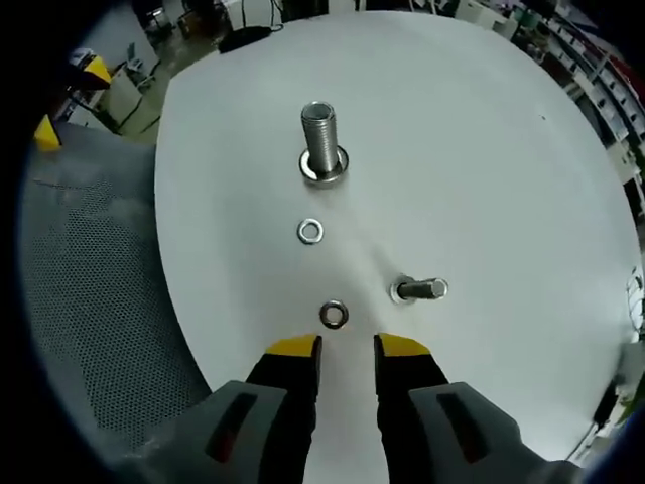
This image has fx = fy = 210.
| closest between the spot at pixel 491,111 and the spot at pixel 312,150 | spot at pixel 312,150 |
| viewer distance to the spot at pixel 166,294 (mm) | 144 |
| the spot at pixel 489,229 observed depth (mm) | 150 |
| the spot at pixel 486,287 camera distance (mm) | 139 |
| true distance the spot at pixel 284,103 to the spot at pixel 312,150 (mm) | 119 |
| range the spot at pixel 486,287 to the spot at pixel 481,210 (mm) | 67 |
| estimated 3D distance, the spot at pixel 491,111 to the spot at pixel 166,294 (mm) | 425 |
| the spot at pixel 481,210 distance to camera (mm) | 154 |
